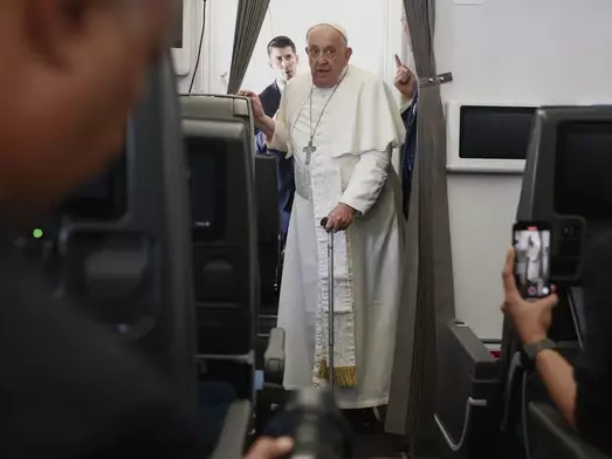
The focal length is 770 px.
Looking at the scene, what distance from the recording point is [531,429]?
1.68 metres

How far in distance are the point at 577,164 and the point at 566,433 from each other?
622mm

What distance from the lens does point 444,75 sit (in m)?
3.41

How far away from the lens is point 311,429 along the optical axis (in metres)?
0.78

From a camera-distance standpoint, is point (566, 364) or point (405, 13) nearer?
point (566, 364)

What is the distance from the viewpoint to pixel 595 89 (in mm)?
3545

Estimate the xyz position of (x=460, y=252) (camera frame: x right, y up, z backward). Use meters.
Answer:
(0.71, -0.10, -3.51)

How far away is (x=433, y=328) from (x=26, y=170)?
2826 millimetres

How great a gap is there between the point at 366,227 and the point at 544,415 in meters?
1.88

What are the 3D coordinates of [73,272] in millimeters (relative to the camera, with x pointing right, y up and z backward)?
(-282, -52, -942)

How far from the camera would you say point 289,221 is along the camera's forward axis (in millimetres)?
3491

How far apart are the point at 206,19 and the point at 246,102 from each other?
1563 millimetres

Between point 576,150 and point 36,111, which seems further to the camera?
point 576,150

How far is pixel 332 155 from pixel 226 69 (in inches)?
35.0

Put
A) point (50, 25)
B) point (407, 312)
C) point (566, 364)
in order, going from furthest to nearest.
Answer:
point (407, 312) > point (566, 364) > point (50, 25)

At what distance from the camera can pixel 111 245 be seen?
913mm

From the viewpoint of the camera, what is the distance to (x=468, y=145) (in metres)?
3.45

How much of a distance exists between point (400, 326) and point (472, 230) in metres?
0.66

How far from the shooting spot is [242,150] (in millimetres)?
1542

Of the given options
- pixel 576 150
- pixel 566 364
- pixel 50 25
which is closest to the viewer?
pixel 50 25

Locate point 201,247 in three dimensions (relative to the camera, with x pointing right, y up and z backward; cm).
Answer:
(-21, -4, -160)

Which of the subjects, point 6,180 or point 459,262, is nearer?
point 6,180

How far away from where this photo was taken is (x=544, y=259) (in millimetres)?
1623
